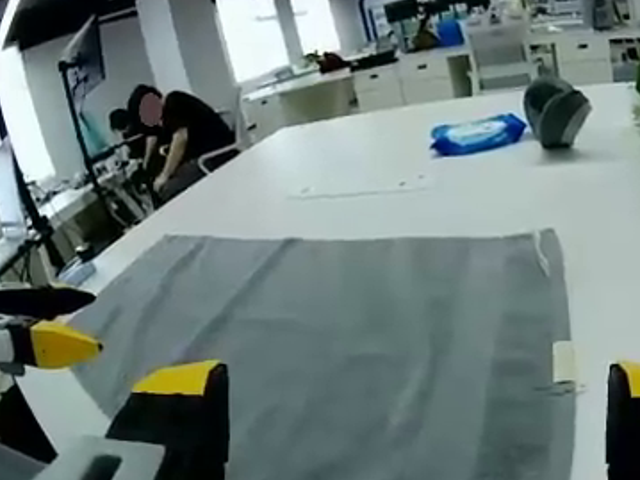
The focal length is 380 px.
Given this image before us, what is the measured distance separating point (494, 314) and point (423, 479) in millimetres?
155

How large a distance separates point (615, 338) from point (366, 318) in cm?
21.9

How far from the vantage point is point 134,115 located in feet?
7.26

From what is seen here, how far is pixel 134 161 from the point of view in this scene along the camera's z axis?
7.726 ft

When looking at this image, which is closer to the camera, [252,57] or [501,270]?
[501,270]

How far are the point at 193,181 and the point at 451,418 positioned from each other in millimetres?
2222

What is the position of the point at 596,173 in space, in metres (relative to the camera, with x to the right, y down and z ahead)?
(0.373, -0.085, 0.409)

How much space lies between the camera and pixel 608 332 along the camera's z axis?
22.0 cm

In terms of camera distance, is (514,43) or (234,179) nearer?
(234,179)

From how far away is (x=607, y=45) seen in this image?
5.640 feet

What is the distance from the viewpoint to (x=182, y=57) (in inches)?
157.97

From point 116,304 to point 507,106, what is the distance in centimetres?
93.3

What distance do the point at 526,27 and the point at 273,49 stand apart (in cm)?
466.6

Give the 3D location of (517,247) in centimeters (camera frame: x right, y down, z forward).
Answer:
(20.2, 1.0, 35.2)

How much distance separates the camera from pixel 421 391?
0.25 metres

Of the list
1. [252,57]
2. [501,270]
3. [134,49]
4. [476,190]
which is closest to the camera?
[501,270]

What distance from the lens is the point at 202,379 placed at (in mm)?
97

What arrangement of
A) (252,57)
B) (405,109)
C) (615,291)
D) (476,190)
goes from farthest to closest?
(252,57), (405,109), (476,190), (615,291)

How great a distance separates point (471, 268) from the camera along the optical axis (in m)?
0.35

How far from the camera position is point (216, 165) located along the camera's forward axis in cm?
226.5

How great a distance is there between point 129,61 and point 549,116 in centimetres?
553.3

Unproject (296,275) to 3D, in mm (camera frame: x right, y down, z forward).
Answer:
(-28, 43, 453)
